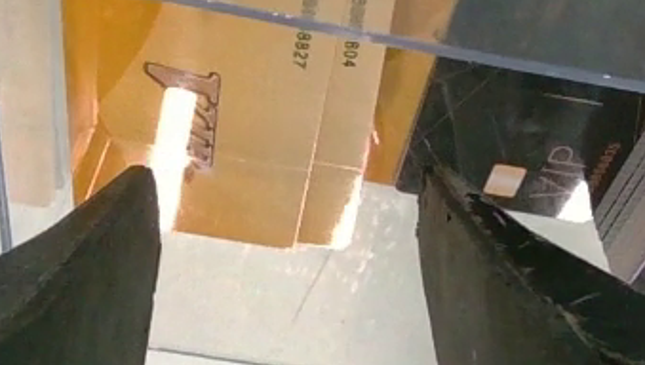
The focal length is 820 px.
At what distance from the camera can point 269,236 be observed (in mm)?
196

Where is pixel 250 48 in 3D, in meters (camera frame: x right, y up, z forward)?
(-0.014, 0.026, 0.158)

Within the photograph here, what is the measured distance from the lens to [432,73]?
0.194 metres

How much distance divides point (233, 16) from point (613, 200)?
0.381 feet

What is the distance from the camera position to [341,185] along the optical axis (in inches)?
7.26

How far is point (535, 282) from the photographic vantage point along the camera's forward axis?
0.094 meters

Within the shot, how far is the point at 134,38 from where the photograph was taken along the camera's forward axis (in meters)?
0.159

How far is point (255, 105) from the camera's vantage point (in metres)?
0.169

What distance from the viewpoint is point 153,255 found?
0.466 feet

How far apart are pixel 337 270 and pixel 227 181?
0.275 ft

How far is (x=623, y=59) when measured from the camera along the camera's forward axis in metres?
0.187

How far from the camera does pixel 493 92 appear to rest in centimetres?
19.6

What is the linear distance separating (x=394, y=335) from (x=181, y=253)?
7.8cm

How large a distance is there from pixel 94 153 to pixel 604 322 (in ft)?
0.420

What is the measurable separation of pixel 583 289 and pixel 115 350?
0.062 meters

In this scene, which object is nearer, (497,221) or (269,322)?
(497,221)

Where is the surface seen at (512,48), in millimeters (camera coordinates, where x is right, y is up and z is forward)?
(43, 31, 186)

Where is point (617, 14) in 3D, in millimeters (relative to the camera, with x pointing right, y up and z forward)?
(65, 37, 179)
